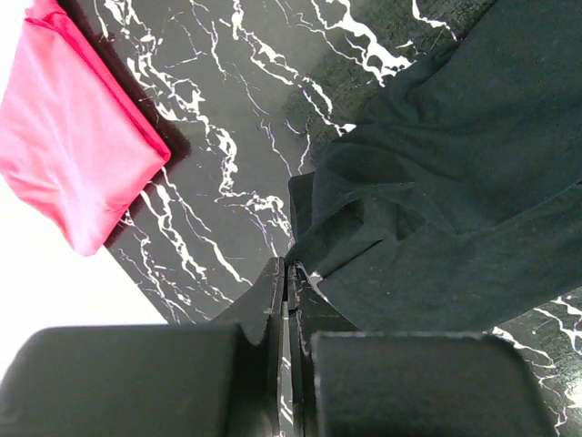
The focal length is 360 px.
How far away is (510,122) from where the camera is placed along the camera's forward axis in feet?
0.78

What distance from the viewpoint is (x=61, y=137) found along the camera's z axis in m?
0.39

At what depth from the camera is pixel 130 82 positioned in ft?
1.19

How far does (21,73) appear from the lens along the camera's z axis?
1.220 feet

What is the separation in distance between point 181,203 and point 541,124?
1.077 ft

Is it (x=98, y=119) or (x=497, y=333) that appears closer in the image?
(x=497, y=333)

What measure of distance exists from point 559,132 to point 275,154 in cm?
21.2

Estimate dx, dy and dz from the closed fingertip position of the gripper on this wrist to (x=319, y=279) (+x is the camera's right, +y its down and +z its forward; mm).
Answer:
(28, 36, 195)

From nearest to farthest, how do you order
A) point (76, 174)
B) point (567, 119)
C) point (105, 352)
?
point (105, 352)
point (567, 119)
point (76, 174)

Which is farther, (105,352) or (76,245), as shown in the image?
(76,245)

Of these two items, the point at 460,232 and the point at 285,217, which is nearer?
the point at 460,232

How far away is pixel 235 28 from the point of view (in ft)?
0.98

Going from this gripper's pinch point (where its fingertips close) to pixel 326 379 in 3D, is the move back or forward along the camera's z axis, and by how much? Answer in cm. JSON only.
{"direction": "back", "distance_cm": 11.7}

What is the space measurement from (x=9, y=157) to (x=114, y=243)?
16.0 cm

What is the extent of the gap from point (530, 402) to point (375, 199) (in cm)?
26.1

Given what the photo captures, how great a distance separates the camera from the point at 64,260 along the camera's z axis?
47.4 centimetres

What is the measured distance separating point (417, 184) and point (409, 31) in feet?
0.36

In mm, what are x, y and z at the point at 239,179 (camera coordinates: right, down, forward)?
(-52, -41, 347)

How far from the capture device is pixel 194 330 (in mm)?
35

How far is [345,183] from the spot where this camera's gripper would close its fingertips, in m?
0.14

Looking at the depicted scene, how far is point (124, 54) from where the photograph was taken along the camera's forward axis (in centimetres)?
35.4

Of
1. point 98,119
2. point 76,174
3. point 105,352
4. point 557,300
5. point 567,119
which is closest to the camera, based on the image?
point 105,352

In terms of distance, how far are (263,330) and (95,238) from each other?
42.6 cm

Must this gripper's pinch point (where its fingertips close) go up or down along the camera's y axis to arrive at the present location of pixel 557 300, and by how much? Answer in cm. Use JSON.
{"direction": "down", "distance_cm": 4.1}

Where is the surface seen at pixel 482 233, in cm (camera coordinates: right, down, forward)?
(14.5, 0.9, 26.8)

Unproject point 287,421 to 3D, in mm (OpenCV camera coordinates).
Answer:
(-5, 237, 418)

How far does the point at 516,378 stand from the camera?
0.106 ft
